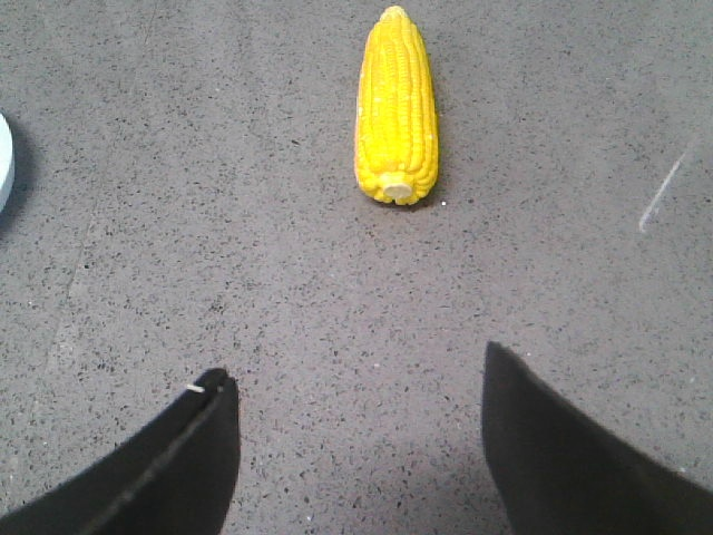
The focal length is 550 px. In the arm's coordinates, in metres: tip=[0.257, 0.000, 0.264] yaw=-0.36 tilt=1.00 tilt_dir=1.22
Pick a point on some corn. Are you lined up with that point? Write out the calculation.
Corn: at (397, 123)
Spot straight below the gripper: below the image
Offset right in the image ~ 0.021 m
Offset up in the image ~ 0.213 m
Image right, in the arm's axes = (cos(yaw), sin(yaw)) = (cos(-0.36), sin(-0.36)) = (0.936, -0.352)
Image up, in the arm's axes = (-sin(yaw), cos(yaw)) = (0.352, 0.936)
Move = offset right * image right + offset up * image up = 0.021 * (0.936, -0.352) + 0.213 * (0.352, 0.936) = (0.095, 0.192) m
Target = tip + move = (0.257, 0.000) + (0.095, 0.192) = (0.352, 0.192) m
Length of the move = sqrt(0.095**2 + 0.192**2) = 0.214 m
Lined up (within 0.02 m)? 0.214 >= 0.02, so no
